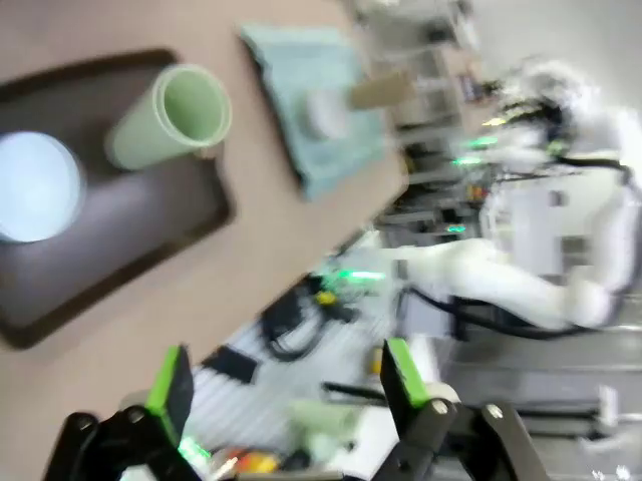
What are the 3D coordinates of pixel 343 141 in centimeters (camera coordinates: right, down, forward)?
(7.0, -24.6, 81.7)

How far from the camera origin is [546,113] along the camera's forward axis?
1.897ft

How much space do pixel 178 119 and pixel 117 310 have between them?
251 mm

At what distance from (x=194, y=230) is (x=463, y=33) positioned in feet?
10.774

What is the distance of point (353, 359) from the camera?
1.054 m

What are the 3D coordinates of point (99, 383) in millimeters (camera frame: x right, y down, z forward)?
(-270, 171, 384)

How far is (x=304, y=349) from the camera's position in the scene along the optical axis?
2.920ft

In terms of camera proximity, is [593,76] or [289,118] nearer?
[289,118]

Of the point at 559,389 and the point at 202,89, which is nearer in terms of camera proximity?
the point at 202,89

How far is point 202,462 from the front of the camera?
1.752 ft

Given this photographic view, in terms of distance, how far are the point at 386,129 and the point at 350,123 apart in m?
0.219

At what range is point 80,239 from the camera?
0.379 m

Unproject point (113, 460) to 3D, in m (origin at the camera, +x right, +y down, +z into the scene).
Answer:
(-0.060, 0.064, 0.085)

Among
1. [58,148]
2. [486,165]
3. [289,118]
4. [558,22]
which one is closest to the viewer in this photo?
[58,148]

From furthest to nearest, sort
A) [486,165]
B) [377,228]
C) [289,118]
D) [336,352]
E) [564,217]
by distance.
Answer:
[564,217]
[377,228]
[486,165]
[336,352]
[289,118]

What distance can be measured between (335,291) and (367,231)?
241 mm

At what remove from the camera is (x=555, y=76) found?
54.9 cm

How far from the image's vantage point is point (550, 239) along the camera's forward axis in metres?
2.053

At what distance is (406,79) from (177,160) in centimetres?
56.8

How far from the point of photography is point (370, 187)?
3.014ft

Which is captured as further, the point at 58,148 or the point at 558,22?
the point at 558,22

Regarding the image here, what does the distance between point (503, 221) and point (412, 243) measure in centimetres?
98.5

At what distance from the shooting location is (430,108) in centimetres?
391.2
